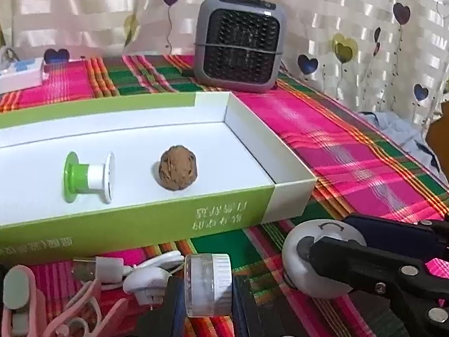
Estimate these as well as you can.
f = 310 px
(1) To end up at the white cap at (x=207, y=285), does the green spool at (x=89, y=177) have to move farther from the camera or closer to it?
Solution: Closer.
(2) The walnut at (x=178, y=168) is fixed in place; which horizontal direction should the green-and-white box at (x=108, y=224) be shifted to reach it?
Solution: Right.
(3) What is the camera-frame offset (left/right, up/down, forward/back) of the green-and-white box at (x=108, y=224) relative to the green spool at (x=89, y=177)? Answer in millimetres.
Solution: Right: 24 mm; down: 28 mm; back: 31 mm.
